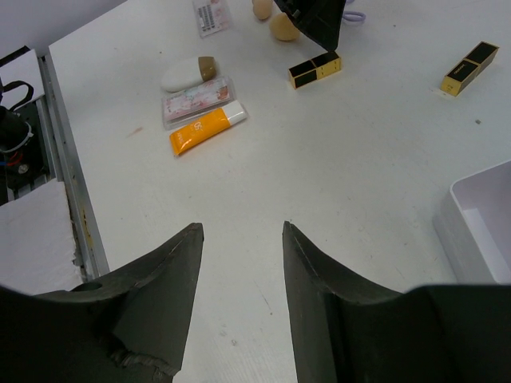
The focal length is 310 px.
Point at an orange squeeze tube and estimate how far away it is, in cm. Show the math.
Position in the image: (219, 120)
Opposite edges: (171, 146), (242, 107)
Apparent size = sqrt((242 - 171)^2 + (146 - 107)^2) = 81 px
Physical size: about 11.7 cm
Depth = focal length * physical size / apparent size = 310 * 11.7 / 81 = 44.8 cm
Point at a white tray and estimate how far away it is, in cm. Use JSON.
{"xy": [465, 229], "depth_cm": 25.6}
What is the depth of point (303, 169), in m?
0.396
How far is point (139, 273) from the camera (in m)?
0.087
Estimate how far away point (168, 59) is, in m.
0.573
